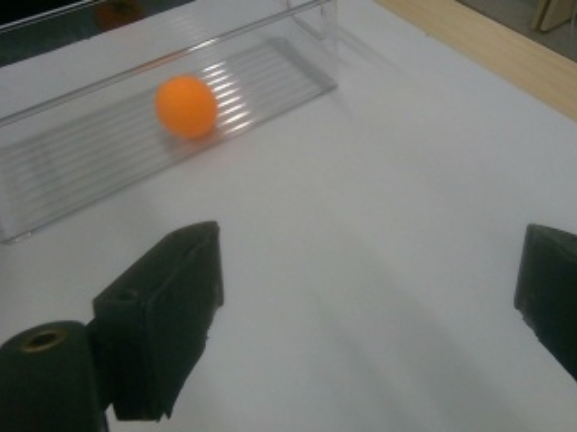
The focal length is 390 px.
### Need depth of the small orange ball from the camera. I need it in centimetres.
25.6 cm

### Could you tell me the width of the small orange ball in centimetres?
3.9 cm

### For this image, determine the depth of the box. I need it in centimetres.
28.2 cm

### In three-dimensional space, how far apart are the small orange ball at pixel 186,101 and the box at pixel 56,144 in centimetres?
11.0 cm

